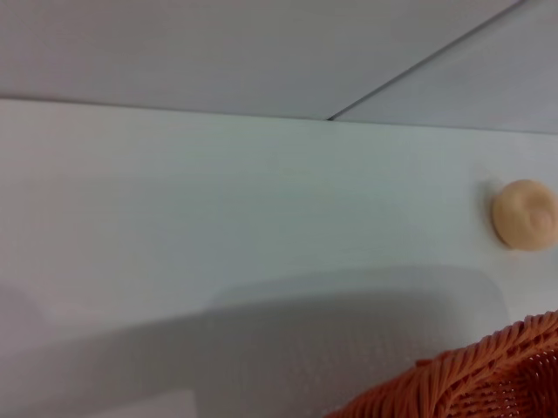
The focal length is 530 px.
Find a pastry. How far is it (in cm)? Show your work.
Position in the image: (523, 215)
Endpoints: (521, 179), (521, 250)
Size in the image = 250 - 179 = 71 px
Actual size ~ 6.1 cm
Depth = focal length * actual size / size in the image = 530 * 6.1 / 71 = 45.5 cm
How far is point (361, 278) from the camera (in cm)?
34.9
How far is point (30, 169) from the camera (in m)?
0.24
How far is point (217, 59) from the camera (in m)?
0.25
